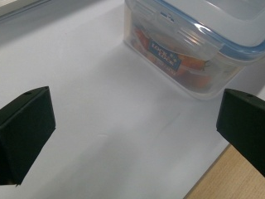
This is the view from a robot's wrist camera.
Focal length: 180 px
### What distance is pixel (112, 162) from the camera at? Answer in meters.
0.136

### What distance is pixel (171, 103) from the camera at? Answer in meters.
0.166

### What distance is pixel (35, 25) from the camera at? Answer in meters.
0.204

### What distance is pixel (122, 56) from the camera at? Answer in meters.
0.191

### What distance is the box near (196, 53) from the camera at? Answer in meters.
0.129

